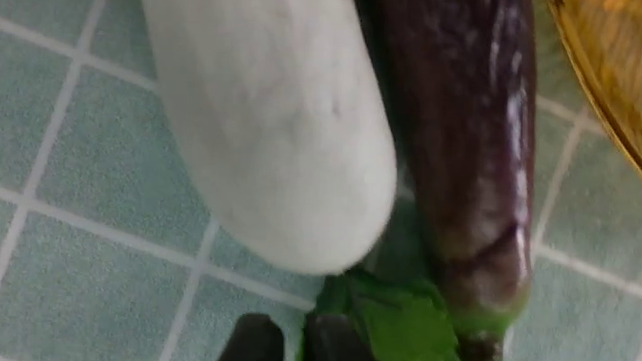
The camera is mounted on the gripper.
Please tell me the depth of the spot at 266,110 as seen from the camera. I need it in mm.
172 millimetres
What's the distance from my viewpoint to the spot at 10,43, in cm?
20.3 centimetres
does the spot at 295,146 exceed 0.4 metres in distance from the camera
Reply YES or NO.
NO
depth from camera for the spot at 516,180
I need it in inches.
8.3 inches
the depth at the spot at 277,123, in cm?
17.3 centimetres
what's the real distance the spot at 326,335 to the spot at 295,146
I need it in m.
0.074 metres
